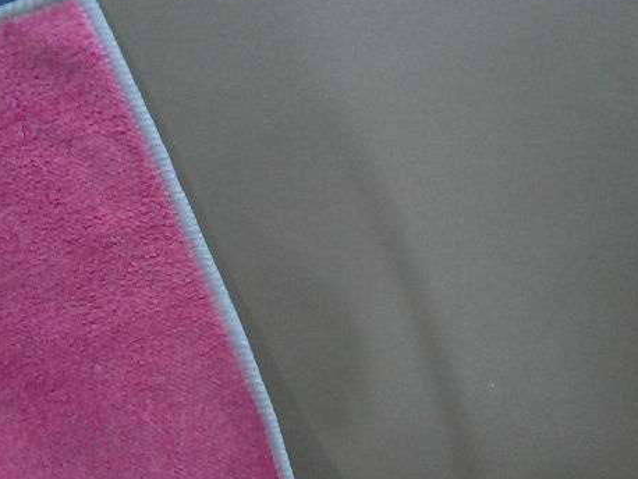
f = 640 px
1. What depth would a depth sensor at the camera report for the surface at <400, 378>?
0.238 m.
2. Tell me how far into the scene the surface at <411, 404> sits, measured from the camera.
Looks like 0.238 m.
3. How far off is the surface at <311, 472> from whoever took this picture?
That's 0.237 m.
